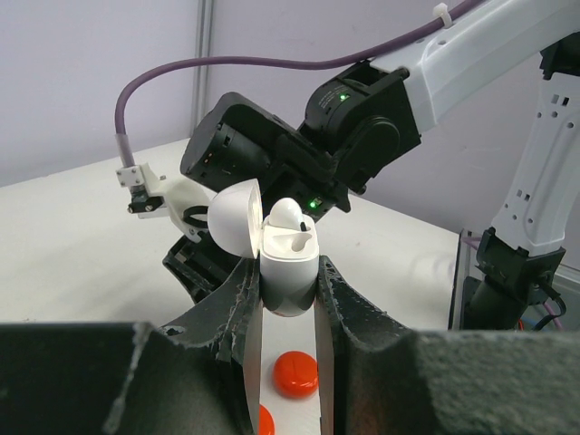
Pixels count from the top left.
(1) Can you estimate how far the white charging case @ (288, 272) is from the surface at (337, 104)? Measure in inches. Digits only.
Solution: 7.0
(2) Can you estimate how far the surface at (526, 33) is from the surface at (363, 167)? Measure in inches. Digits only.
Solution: 6.0
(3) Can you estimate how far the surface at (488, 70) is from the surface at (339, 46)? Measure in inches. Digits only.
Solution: 22.3
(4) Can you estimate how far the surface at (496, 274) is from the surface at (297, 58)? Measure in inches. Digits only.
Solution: 24.3
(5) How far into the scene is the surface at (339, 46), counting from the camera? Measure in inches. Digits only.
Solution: 29.9
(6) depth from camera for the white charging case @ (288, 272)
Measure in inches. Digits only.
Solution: 4.5
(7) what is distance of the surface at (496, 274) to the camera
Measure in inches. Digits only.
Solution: 17.7
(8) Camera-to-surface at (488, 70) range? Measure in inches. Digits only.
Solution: 10.2
